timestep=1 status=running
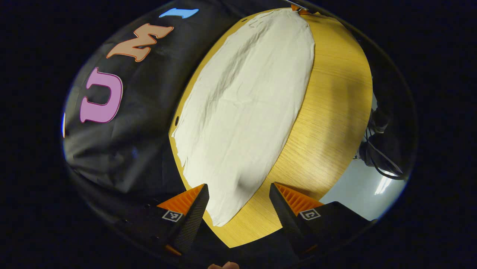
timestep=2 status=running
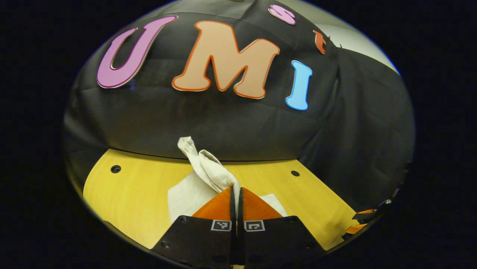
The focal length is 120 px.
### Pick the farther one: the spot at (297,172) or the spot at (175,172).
the spot at (297,172)

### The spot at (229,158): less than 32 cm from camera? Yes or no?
no

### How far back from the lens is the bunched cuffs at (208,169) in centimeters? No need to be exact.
16 cm

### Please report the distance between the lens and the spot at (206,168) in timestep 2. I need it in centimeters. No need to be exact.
16 cm

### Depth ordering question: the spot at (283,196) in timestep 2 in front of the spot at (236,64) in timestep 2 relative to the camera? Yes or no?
no

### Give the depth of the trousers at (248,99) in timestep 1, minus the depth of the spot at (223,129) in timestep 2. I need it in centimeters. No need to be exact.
-23 cm

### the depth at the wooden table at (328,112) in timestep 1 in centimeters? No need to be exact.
10 cm

